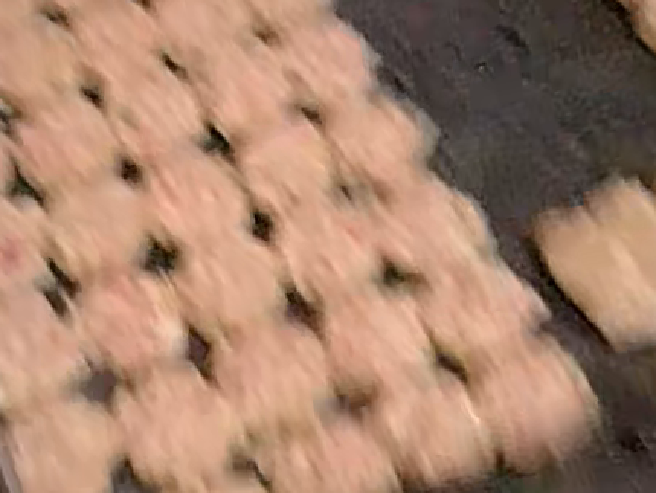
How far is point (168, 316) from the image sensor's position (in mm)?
351

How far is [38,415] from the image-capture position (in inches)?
12.23

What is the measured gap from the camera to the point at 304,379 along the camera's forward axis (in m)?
0.352

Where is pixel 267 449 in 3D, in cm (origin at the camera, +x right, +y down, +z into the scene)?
(-2.2, 7.3, 33.1)

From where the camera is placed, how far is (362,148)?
414 mm

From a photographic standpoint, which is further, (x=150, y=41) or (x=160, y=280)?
(x=150, y=41)

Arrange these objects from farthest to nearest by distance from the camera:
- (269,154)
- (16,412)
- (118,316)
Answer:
1. (269,154)
2. (118,316)
3. (16,412)

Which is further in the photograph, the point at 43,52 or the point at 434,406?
the point at 43,52

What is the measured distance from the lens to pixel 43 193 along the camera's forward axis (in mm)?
365

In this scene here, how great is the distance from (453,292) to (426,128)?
0.086m

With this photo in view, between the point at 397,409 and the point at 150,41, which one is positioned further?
the point at 150,41

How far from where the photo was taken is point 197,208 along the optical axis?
0.380 m

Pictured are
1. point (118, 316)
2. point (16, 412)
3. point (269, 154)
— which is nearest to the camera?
point (16, 412)

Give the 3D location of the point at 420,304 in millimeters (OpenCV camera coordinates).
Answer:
(35, 23, 375)

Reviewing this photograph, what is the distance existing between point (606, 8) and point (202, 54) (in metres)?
0.215

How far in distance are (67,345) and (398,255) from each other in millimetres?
141

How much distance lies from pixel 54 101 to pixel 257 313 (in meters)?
0.131

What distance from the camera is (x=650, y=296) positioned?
0.402 m

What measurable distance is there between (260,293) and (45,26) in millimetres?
165

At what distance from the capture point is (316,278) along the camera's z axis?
1.234 feet

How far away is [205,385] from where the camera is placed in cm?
33.9

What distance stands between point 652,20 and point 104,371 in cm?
33.0

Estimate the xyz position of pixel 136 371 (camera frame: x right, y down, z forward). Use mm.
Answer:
(-71, 47, 336)
